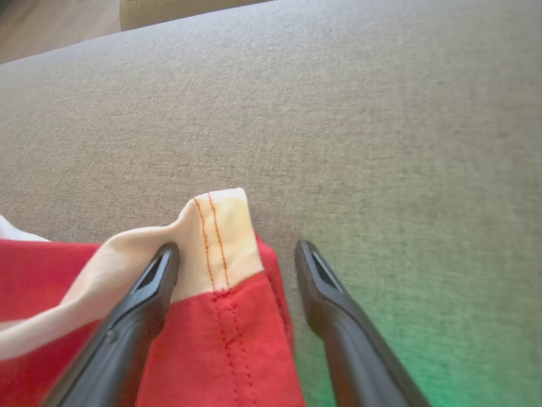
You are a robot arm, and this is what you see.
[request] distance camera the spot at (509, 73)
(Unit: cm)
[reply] approx. 13.0 centimetres
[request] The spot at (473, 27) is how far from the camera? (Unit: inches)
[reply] approx. 5.9 inches
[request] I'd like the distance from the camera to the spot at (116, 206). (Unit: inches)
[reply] approx. 5.8 inches
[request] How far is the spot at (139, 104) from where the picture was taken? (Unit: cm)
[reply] approx. 19.5 centimetres
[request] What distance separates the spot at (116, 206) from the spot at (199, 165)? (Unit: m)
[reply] approx. 0.052 metres
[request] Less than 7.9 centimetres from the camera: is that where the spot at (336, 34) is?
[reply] no
